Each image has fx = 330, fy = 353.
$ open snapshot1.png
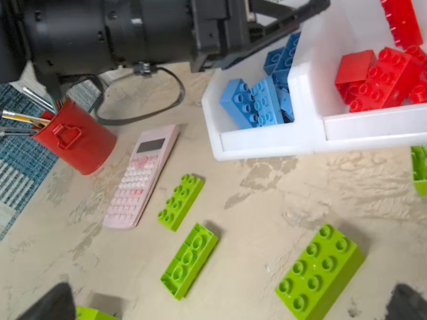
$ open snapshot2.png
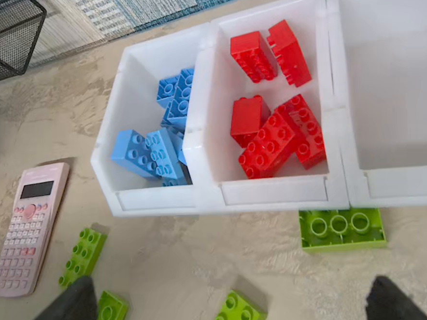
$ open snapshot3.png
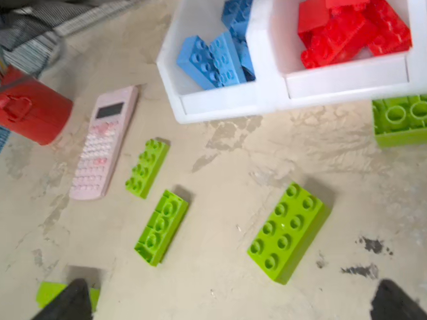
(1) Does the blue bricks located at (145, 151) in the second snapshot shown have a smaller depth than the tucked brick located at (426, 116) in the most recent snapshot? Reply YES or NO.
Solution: NO
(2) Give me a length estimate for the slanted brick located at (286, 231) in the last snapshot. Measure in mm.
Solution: 62
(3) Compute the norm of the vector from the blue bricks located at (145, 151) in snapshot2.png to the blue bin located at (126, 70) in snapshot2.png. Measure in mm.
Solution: 95
